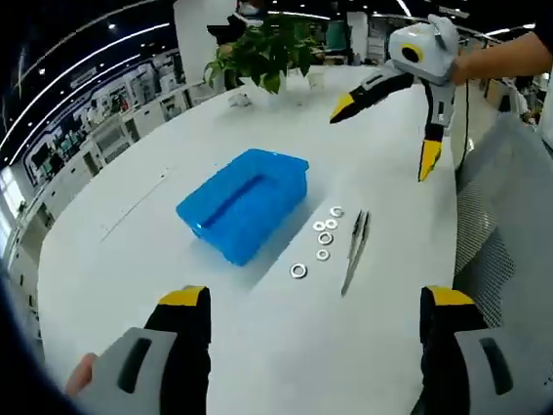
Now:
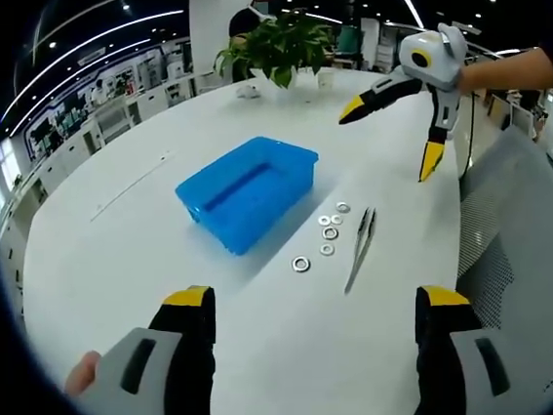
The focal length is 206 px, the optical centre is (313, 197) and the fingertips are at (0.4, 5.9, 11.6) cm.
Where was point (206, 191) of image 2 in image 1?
[205, 207]
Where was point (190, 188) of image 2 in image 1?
[190, 206]
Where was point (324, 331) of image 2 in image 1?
[322, 335]
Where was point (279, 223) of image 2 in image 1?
[276, 232]
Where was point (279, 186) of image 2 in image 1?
[273, 196]
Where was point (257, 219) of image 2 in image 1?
[253, 230]
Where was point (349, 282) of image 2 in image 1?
[345, 285]
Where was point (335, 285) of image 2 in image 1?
[331, 289]
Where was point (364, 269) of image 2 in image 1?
[359, 272]
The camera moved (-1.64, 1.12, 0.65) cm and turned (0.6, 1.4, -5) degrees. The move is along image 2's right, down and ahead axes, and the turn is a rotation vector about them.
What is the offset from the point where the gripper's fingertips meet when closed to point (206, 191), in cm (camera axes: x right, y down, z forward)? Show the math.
Same point in image 1: (205, 207)
Lens distortion: too large to triangulate
Estimated depth ≈ 26.9 cm
Right of the camera ≈ -15.4 cm
Down from the camera ≈ -0.7 cm
From the fingertips = (right, down, depth) − fingertips = (-15.4, -0.7, 26.9) − (0.4, 5.9, 11.6) = (-15.8, -6.6, 15.3) cm
Between the fingers? no
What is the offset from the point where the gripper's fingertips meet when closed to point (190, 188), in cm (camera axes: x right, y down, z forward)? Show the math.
Same point in image 1: (190, 206)
Lens distortion: too large to triangulate
Estimated depth ≈ 24.4 cm
Right of the camera ≈ -16.6 cm
Down from the camera ≈ -1.1 cm
From the fingertips = (right, down, depth) − fingertips = (-16.6, -1.1, 24.4) − (0.4, 5.9, 11.6) = (-17.0, -7.0, 12.8) cm
Between the fingers? no
